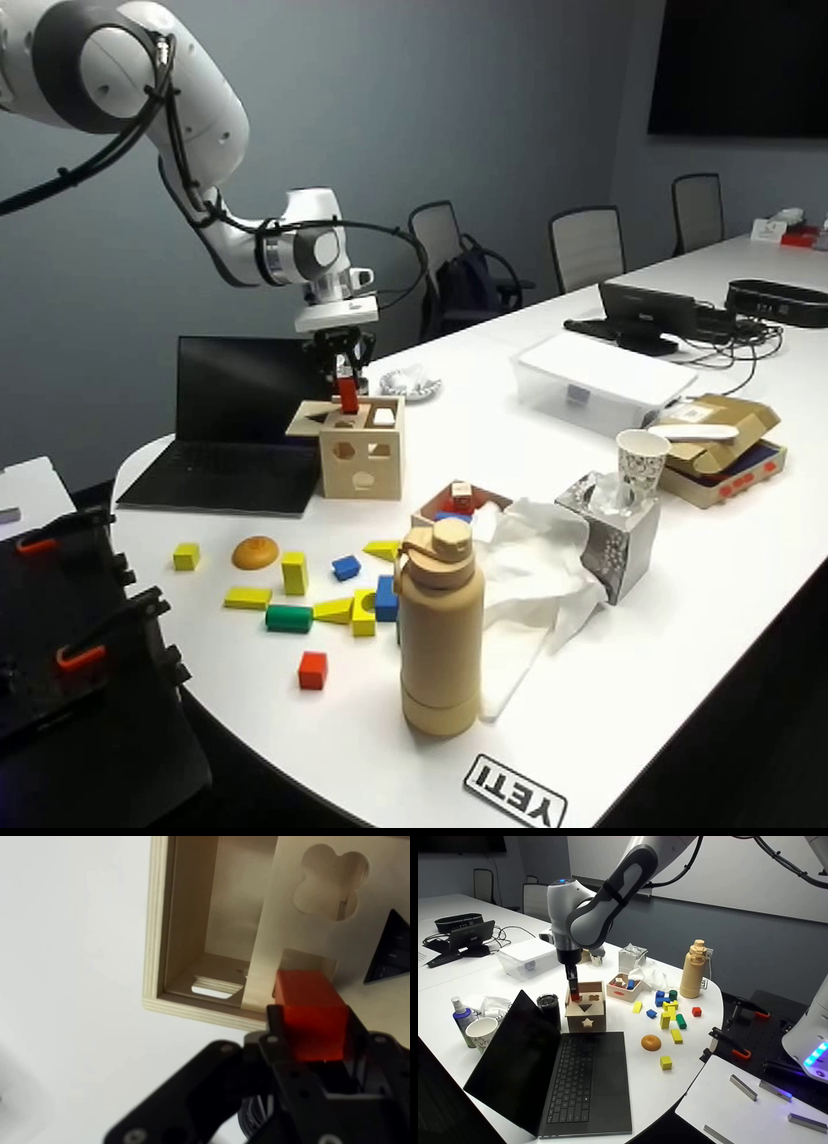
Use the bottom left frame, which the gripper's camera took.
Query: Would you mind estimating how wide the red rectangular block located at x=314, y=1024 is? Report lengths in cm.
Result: 3.1 cm
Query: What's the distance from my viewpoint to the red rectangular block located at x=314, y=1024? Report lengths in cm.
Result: 15.0 cm
